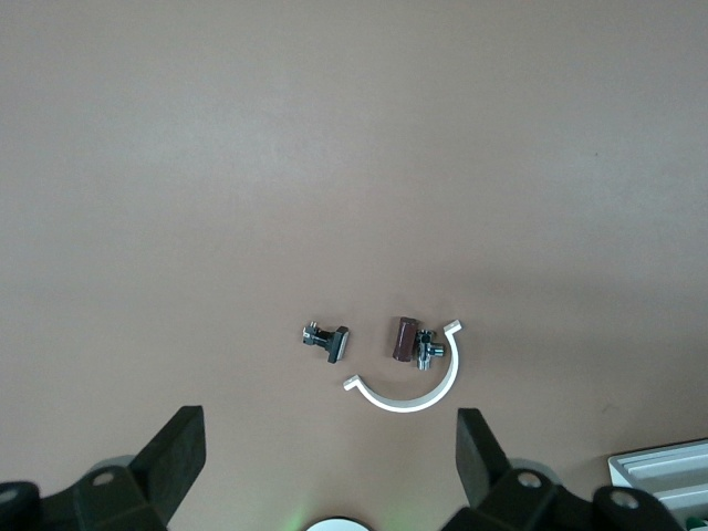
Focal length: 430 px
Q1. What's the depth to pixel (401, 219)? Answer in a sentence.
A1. Pixel (401, 219) appears at a camera distance of 62.4 centimeters.

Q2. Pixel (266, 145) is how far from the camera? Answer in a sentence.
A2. In camera coordinates, pixel (266, 145) has a depth of 61.7 centimeters.

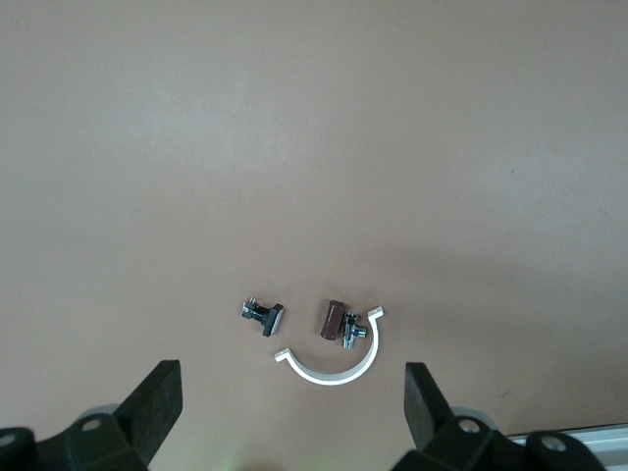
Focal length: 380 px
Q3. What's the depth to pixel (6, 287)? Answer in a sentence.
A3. Pixel (6, 287) appears at a camera distance of 66.1 centimeters.

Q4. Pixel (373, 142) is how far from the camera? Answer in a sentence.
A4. In camera coordinates, pixel (373, 142) has a depth of 60.4 centimeters.

